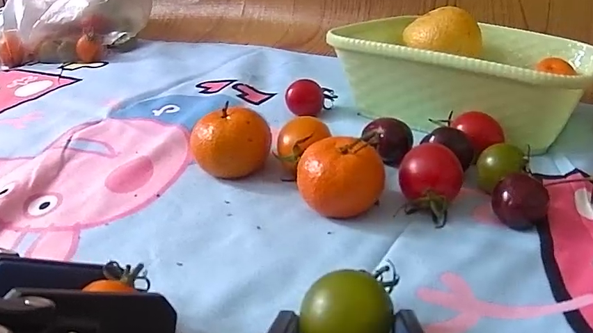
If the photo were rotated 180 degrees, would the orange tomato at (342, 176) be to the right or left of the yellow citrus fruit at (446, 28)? right
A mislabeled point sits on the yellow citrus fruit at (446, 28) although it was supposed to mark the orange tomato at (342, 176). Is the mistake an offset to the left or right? right
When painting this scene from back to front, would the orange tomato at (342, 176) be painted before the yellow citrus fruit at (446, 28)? no
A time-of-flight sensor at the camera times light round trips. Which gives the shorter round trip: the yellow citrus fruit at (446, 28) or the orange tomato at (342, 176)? the orange tomato
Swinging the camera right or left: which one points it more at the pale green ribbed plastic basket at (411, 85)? right
